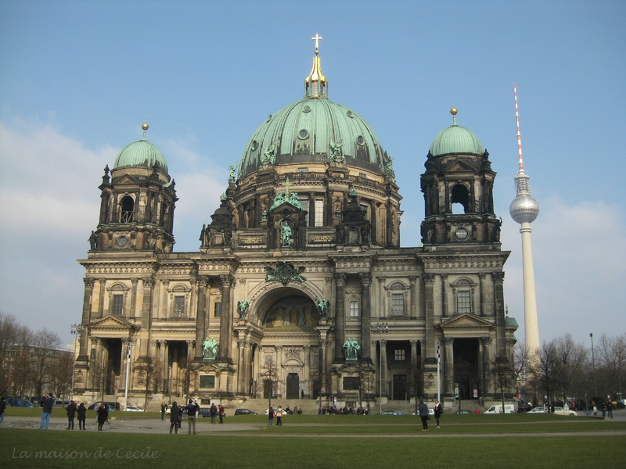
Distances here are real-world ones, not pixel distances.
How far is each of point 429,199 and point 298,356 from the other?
21817 millimetres

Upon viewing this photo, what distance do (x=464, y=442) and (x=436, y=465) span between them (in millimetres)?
7843

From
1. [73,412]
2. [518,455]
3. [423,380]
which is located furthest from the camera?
[423,380]

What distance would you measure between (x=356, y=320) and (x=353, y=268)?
5318 millimetres

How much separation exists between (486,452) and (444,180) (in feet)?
178

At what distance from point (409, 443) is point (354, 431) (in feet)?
32.1

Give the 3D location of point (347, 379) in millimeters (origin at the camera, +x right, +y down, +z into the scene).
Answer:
(3211, 13695, 69562)

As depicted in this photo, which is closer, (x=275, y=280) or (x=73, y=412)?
(x=73, y=412)

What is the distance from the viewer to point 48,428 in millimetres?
36344

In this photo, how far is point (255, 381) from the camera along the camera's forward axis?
7869 centimetres

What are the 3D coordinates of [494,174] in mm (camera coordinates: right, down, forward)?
(18703, -6180, 76125)

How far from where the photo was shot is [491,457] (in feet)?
72.3

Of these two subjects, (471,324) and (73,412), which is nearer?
(73,412)

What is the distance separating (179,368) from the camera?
79.2m

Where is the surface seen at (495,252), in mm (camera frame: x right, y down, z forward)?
(17734, 1785, 71562)

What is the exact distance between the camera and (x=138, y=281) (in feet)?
256

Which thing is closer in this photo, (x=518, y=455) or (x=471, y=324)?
(x=518, y=455)

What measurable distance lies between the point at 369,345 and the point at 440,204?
16.1m

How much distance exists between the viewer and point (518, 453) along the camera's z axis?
2303cm

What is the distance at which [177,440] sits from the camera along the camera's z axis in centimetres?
2845

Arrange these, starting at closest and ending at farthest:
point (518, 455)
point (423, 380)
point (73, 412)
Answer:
point (518, 455) < point (73, 412) < point (423, 380)

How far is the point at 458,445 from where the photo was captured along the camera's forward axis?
1032 inches

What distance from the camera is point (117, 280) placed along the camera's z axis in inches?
3093
